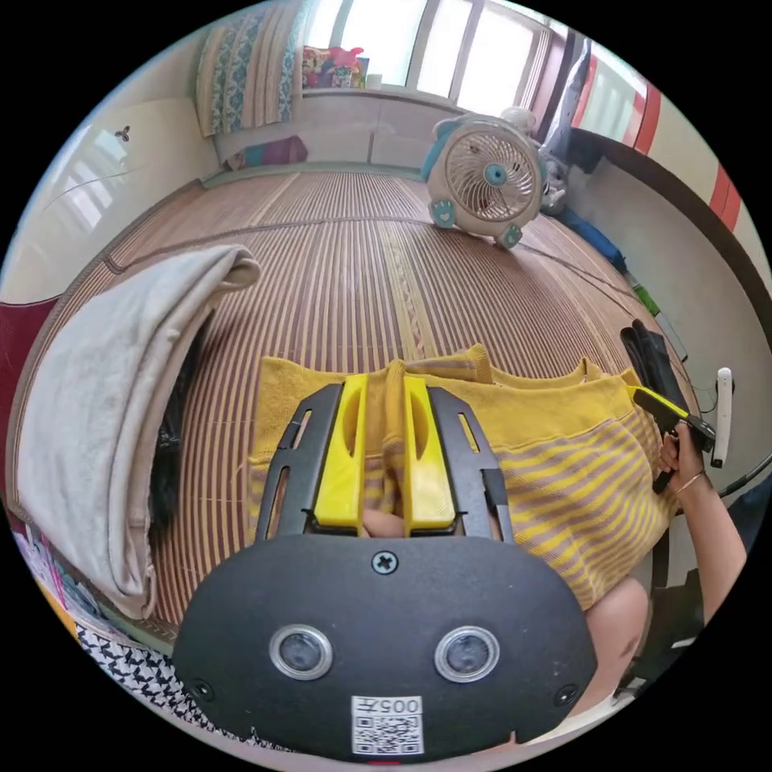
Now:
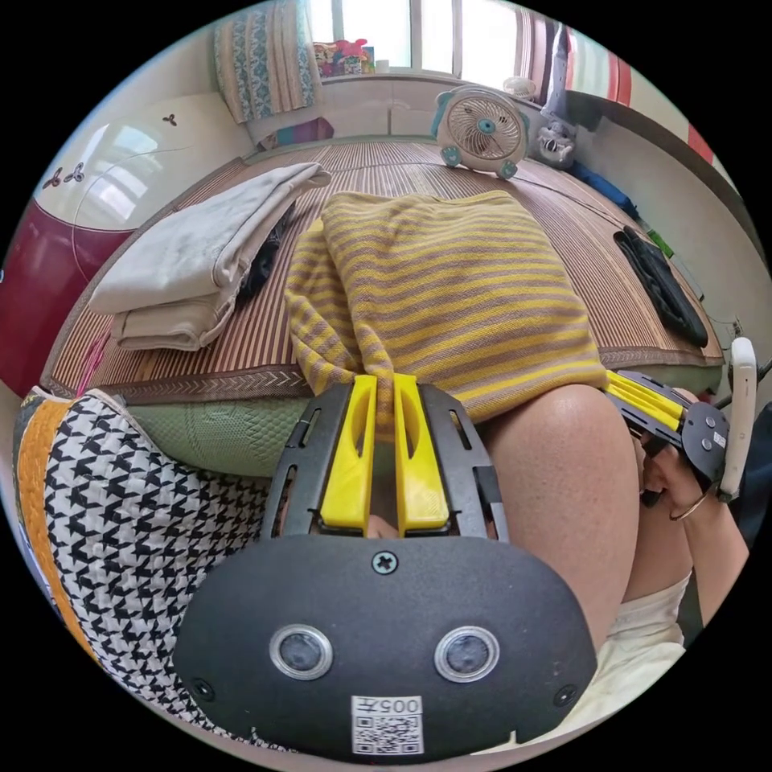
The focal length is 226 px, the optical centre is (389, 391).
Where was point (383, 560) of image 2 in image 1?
on the gripper
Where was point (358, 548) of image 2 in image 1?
on the gripper
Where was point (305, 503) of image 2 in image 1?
on the gripper
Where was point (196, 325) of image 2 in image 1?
out of view
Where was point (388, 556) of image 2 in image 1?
on the gripper
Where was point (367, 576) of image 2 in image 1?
on the gripper
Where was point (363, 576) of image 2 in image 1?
on the gripper
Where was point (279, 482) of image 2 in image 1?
on the gripper
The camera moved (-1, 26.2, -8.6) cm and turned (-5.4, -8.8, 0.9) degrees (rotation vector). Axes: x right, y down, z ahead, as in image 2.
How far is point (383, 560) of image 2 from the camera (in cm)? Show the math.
In image 1: it moves with the camera, so can't triangulate
Depth by eye ≈ 4.8 cm
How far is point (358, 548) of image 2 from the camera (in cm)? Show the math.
In image 1: it moves with the camera, so can't triangulate
Depth by eye ≈ 4.9 cm
